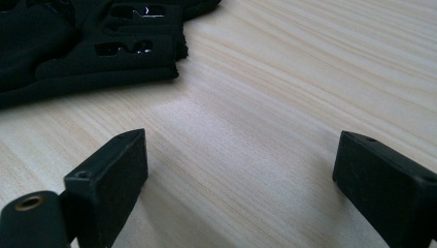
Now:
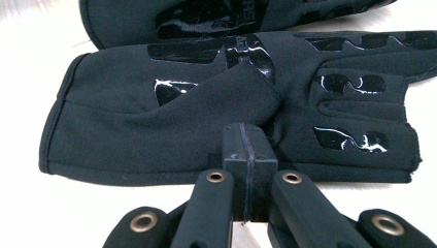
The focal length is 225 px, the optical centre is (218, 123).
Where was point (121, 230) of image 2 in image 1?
on the gripper
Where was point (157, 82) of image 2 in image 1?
out of view
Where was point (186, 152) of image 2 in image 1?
out of view
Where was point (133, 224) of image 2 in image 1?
on the gripper
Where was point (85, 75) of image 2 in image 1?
out of view
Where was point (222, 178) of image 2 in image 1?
on the gripper
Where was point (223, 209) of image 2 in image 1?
on the gripper
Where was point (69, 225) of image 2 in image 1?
out of view
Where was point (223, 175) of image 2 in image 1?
on the gripper
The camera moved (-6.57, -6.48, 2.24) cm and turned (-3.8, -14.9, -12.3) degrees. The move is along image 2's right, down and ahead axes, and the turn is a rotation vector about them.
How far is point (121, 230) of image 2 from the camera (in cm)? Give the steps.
In image 1: it moves with the camera, so can't triangulate
Estimated depth ≈ 5.3 cm
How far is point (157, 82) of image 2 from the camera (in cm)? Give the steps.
In image 1: out of view, so can't triangulate
Estimated depth ≈ 12.1 cm
